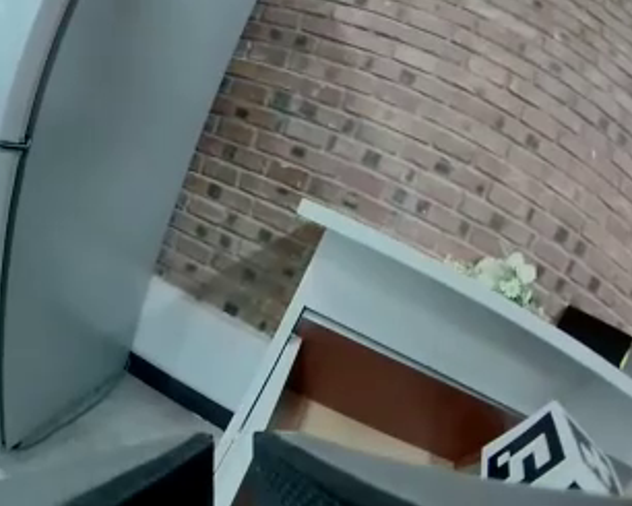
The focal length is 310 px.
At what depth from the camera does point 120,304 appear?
2.300 ft

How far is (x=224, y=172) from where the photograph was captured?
2.751 feet

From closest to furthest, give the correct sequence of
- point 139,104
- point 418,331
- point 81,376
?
point 418,331, point 139,104, point 81,376

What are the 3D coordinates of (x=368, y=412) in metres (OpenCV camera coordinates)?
(0.071, 0.193, 0.361)

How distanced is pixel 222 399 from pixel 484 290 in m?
0.90

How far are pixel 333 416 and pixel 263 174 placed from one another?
64.8cm

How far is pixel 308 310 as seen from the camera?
1.002ft

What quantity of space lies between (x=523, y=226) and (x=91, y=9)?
1.01 meters

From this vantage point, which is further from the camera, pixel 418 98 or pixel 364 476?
pixel 418 98

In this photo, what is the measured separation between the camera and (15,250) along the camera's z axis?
0.32m

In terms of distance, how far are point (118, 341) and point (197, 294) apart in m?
0.28

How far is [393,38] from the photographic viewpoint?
0.76 meters

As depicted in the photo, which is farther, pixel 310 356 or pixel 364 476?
pixel 310 356

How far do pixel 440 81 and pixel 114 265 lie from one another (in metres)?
0.93

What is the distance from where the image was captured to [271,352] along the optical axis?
0.996ft

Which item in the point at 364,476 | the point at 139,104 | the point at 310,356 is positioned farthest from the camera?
the point at 139,104

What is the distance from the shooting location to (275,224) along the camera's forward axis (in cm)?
84.6

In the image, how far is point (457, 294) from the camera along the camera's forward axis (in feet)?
0.92

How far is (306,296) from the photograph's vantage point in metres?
0.30

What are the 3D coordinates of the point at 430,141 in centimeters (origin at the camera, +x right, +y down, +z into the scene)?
(29.7, -28.4, 79.2)

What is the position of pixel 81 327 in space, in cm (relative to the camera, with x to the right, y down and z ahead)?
(-52.2, 16.4, 55.7)

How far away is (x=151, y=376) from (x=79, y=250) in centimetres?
58.8

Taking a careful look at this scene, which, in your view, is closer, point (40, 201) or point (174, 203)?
point (40, 201)
